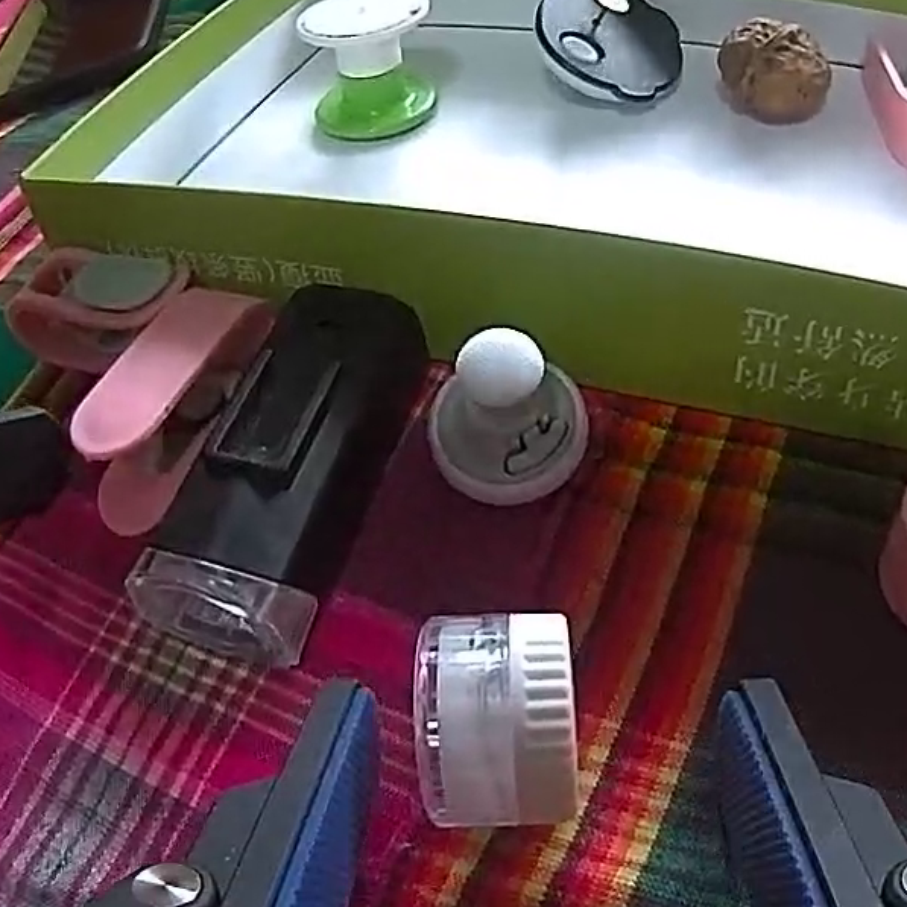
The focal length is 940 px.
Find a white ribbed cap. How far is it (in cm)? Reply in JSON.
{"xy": [546, 720], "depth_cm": 10.4}
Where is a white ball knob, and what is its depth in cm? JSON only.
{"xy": [509, 418], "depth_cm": 14.4}
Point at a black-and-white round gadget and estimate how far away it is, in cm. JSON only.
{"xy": [611, 41], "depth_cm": 22.4}
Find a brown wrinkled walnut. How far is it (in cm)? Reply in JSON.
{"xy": [775, 64], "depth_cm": 20.5}
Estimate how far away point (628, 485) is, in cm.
15.5
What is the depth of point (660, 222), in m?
0.198
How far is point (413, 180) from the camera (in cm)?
21.6
